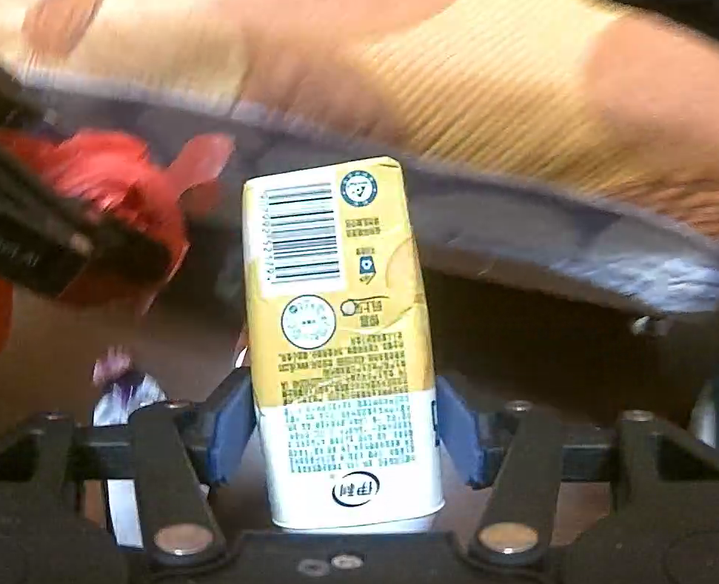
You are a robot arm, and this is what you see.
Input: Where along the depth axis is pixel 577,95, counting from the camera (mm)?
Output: 279 mm from the camera.
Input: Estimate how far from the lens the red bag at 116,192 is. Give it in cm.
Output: The depth is 20.5 cm.
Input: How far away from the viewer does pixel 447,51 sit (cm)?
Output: 29.0 cm.
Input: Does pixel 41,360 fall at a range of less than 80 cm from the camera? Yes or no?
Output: Yes.
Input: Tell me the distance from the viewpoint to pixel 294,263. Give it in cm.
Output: 12.3 cm.
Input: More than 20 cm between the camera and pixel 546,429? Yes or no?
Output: No.
